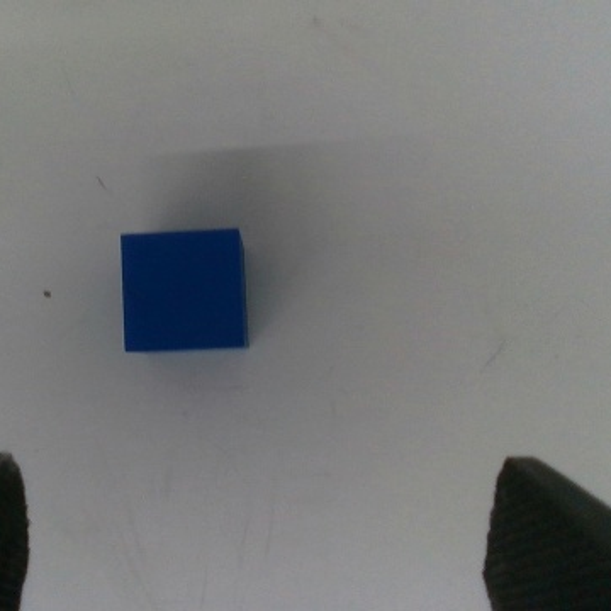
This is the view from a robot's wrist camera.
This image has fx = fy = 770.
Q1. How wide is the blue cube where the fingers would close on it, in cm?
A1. 5.0

